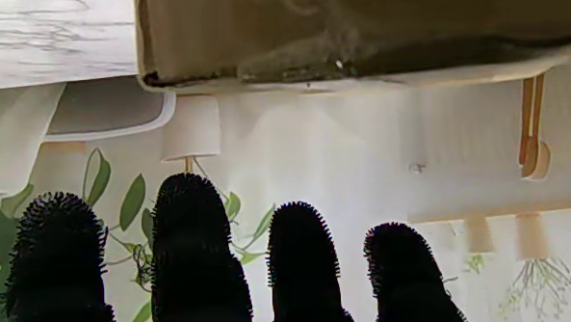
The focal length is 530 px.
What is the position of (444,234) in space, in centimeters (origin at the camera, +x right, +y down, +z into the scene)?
(18.4, 8.4, 60.3)

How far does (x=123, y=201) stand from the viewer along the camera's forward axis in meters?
0.618

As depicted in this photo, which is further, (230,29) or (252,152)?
(252,152)

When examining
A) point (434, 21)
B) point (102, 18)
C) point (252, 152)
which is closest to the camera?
point (434, 21)

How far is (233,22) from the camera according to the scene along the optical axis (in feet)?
0.311

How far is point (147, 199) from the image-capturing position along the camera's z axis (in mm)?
607

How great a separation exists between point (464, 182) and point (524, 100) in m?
0.125

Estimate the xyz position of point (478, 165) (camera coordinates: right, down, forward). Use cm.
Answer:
(22.7, 0.5, 60.4)

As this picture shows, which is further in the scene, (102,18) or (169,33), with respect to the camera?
(102,18)

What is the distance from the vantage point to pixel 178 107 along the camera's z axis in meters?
0.603

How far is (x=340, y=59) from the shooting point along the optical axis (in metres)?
0.089

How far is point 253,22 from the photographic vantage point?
0.093m

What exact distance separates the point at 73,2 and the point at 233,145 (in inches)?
14.73

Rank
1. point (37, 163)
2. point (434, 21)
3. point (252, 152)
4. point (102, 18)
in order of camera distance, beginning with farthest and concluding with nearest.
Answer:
point (37, 163) > point (252, 152) > point (102, 18) > point (434, 21)

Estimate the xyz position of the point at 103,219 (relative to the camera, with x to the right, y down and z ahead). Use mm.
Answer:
(-198, 61, 623)

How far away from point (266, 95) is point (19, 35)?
0.320 m

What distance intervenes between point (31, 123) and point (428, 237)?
0.477 m

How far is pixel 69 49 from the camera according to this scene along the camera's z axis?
13.55 inches

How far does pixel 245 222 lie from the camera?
58.6cm

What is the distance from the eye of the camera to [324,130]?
59.0cm

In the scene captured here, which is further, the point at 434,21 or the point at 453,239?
the point at 453,239

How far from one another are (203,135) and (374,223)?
216mm

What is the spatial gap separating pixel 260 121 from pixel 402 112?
0.545 ft
